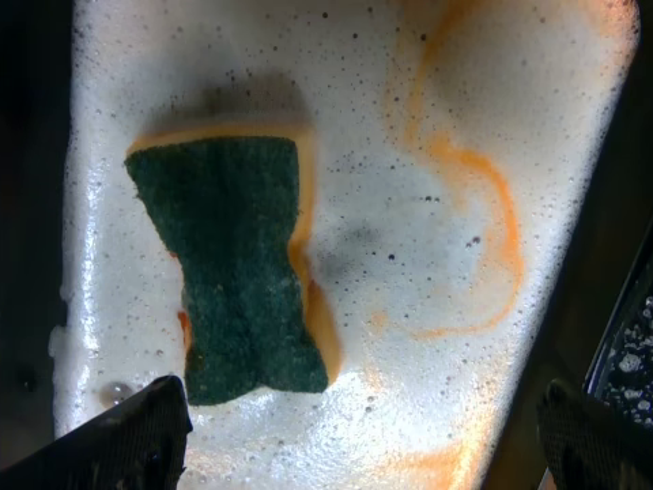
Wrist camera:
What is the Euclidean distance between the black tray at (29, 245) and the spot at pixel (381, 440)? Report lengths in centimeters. The direct distance between the black tray at (29, 245) and the spot at pixel (381, 440) works out to 15.7 cm.
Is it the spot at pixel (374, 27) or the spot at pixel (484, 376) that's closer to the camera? Of the spot at pixel (374, 27) and the spot at pixel (484, 376), the camera is closer to the spot at pixel (374, 27).
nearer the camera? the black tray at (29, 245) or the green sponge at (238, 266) Of the black tray at (29, 245) and the green sponge at (238, 266), the shallower in depth is the green sponge.
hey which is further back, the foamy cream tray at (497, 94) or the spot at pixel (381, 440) Of the pair the foamy cream tray at (497, 94) and the spot at pixel (381, 440), the one farther out is the spot at pixel (381, 440).
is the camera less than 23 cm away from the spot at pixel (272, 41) Yes
